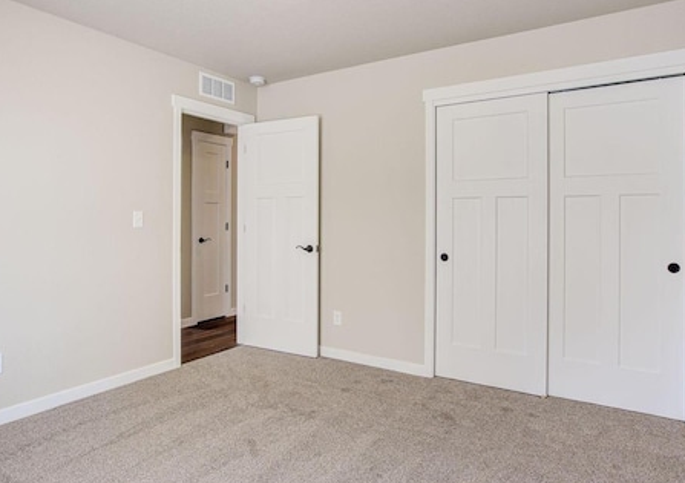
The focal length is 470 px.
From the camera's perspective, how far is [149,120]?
137 inches

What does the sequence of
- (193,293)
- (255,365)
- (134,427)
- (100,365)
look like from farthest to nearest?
1. (193,293)
2. (255,365)
3. (100,365)
4. (134,427)

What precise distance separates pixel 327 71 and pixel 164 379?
278 cm

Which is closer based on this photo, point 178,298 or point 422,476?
point 422,476

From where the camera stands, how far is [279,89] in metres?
4.32

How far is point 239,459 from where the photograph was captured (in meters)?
2.31

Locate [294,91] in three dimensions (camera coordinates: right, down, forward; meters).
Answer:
(-0.43, -1.35, 4.23)

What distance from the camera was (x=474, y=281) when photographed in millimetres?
3459

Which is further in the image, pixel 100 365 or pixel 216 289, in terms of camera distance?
pixel 216 289

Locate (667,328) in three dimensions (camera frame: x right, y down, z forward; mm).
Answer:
(1907, 512, 2867)

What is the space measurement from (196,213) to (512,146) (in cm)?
360

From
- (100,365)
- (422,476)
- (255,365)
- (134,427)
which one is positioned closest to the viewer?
(422,476)

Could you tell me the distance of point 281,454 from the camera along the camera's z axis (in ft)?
7.77

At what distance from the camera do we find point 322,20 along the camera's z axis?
297cm

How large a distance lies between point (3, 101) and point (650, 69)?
3754mm

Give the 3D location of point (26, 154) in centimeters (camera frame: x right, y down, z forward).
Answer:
(-189, -52, 276)

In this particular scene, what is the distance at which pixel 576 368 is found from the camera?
3.15 m

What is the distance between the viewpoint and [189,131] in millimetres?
5286

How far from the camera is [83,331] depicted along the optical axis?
3110 millimetres

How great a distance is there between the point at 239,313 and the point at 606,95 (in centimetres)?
339

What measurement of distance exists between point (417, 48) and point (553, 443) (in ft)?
8.90

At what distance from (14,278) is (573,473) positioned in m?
3.15

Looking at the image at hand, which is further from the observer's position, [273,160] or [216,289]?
[216,289]
